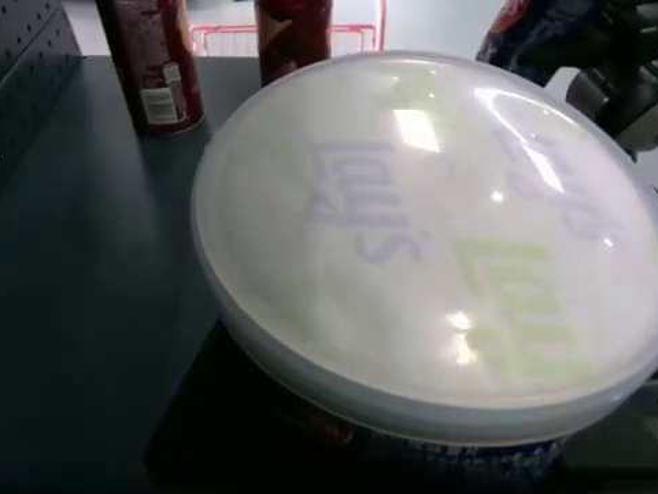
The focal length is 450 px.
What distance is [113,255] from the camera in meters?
0.322

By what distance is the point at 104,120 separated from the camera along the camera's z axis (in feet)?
1.436

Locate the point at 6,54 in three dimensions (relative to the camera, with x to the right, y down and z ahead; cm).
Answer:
(-27.4, -16.4, 39.6)

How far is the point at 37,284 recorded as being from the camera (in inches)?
11.99

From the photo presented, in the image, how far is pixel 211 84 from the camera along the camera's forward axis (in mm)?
485

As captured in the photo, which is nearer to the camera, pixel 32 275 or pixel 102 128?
pixel 32 275

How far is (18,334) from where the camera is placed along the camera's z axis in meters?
0.279

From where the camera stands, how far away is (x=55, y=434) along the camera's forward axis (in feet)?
0.779

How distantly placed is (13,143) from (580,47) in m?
0.473

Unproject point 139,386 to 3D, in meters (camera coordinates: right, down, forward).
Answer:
(-0.106, 0.078, 0.255)

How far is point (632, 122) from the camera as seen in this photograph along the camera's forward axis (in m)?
0.395

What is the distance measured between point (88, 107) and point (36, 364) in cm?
28.5

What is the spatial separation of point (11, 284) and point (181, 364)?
13.8 cm

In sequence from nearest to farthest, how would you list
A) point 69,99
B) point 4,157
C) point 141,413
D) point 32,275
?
point 141,413 < point 32,275 < point 4,157 < point 69,99

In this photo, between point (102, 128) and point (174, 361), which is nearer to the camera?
point (174, 361)

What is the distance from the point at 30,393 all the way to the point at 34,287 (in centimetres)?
8.0

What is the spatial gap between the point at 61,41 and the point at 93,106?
87 millimetres

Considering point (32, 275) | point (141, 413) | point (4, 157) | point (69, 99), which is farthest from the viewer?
point (69, 99)

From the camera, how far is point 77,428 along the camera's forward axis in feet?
0.784

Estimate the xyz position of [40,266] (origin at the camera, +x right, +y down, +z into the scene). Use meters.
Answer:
(-0.197, 0.014, 0.315)

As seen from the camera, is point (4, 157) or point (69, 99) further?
point (69, 99)

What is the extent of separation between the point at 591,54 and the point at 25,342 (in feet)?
1.497

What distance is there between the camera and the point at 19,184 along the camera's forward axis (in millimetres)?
375
